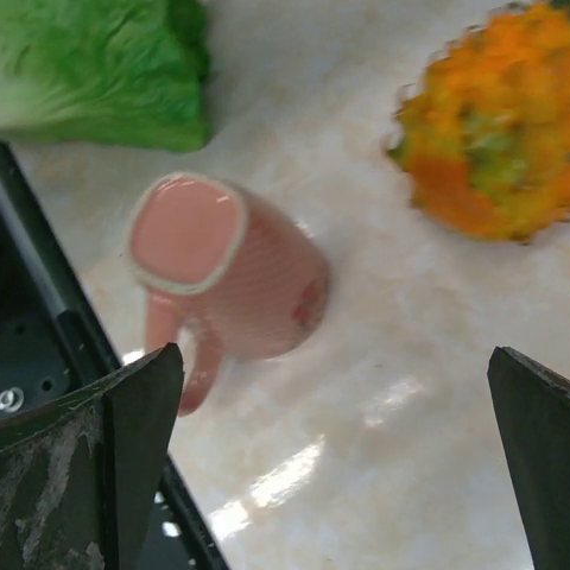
Operator: After a 180-degree roll of the camera about its lens axis, is the pineapple pictured to the left or right of the pink mug?
Robot: left
Operator: A caption banner slides in from one edge of the photo. From which edge, top or bottom, must it come to cover the pink mug before the pineapple?
Robot: bottom
Operator: Poking the pineapple so it moves away from the image's vertical centre line: right or left side?
Robot: left
